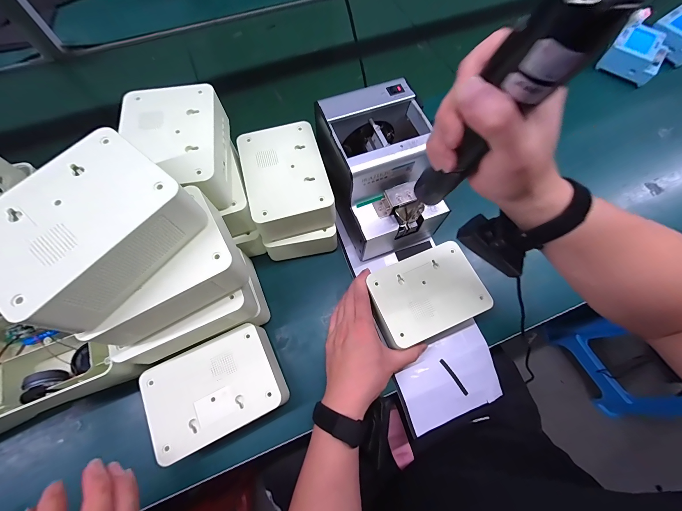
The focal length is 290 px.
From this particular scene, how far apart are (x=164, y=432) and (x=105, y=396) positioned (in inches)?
5.87

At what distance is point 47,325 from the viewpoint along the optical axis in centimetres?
19.7

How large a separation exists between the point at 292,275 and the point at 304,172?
154mm

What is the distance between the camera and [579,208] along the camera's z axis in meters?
0.235

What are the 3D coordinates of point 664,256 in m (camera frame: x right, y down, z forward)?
(0.264, 0.001, 0.234)

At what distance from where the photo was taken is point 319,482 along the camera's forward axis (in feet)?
0.930

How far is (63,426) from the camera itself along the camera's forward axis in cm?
36.1

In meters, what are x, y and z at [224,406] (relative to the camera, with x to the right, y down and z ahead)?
(-0.128, 0.167, 0.317)

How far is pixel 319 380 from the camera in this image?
38.8 centimetres

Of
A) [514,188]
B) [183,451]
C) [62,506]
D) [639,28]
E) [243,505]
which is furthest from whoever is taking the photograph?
[243,505]

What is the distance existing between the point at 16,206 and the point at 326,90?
50.6cm

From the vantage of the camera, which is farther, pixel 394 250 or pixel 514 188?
pixel 394 250

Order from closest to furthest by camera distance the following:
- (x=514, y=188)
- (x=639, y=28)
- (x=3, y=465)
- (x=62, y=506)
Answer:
1. (x=514, y=188)
2. (x=62, y=506)
3. (x=3, y=465)
4. (x=639, y=28)

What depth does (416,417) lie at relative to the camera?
371 millimetres

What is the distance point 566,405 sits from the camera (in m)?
1.037

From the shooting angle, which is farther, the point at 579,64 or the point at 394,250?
the point at 394,250

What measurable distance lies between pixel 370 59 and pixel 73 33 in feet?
2.074

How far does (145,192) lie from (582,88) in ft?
2.645

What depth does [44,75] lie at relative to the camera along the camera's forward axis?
60.5 cm

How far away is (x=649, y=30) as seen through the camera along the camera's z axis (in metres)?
0.568

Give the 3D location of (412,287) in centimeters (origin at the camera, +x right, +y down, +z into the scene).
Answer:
(9.4, 4.2, 37.5)

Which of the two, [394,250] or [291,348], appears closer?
[291,348]

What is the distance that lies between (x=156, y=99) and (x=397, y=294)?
368mm
